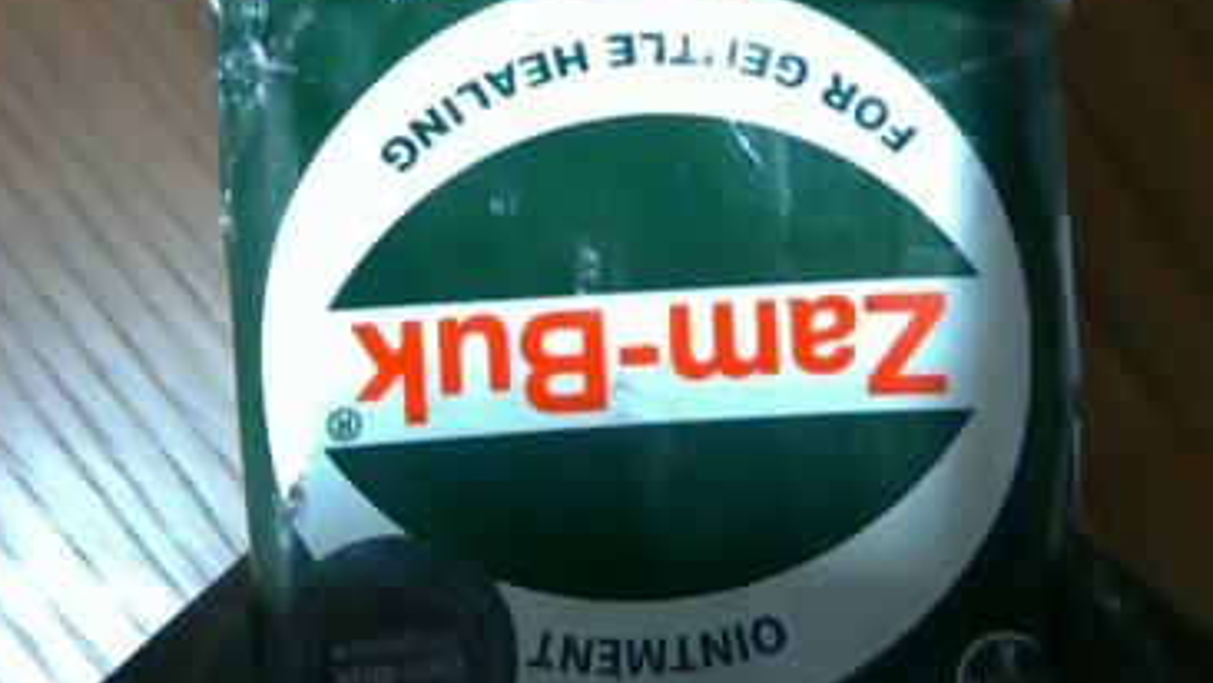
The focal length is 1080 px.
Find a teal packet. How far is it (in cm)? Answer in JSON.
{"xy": [647, 227], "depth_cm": 7.2}
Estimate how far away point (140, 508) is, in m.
0.100
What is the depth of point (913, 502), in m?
0.072
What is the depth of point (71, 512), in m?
0.099
